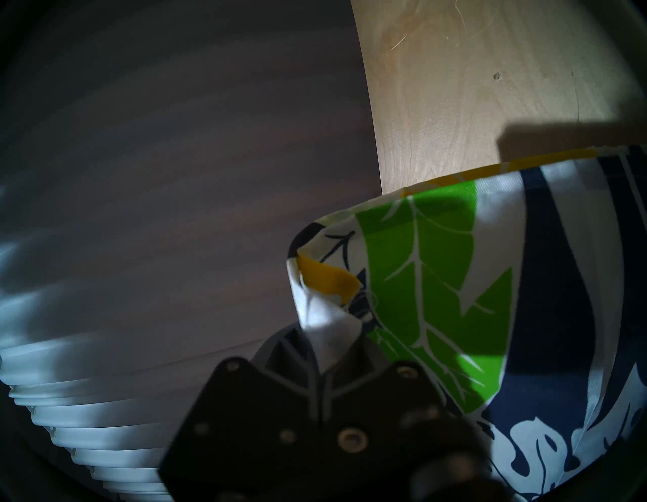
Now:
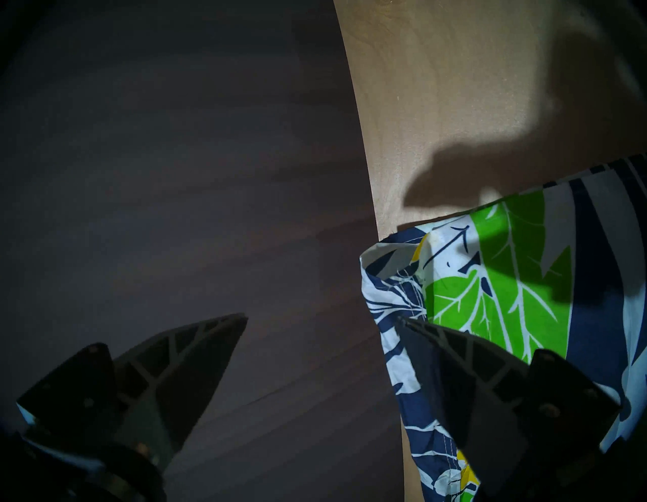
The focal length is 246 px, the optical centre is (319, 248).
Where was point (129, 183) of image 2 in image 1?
[218, 147]
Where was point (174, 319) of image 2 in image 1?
[251, 253]
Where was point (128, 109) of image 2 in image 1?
[213, 86]
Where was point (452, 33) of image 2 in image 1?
[417, 88]
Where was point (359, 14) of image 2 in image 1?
[372, 53]
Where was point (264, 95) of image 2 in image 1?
[328, 65]
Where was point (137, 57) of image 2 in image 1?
[216, 39]
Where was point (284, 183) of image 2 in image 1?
[343, 146]
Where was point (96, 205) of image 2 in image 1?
[193, 164]
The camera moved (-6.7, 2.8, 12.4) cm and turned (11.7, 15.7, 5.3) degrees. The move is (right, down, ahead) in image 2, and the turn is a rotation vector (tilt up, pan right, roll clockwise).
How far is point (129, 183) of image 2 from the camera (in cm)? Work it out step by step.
Same point in image 1: (218, 147)
Lens distortion: too large to triangulate
Depth ~ 52.6 cm
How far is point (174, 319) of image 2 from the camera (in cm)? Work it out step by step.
Same point in image 1: (251, 253)
Lens distortion: too large to triangulate
Depth ~ 61.4 cm
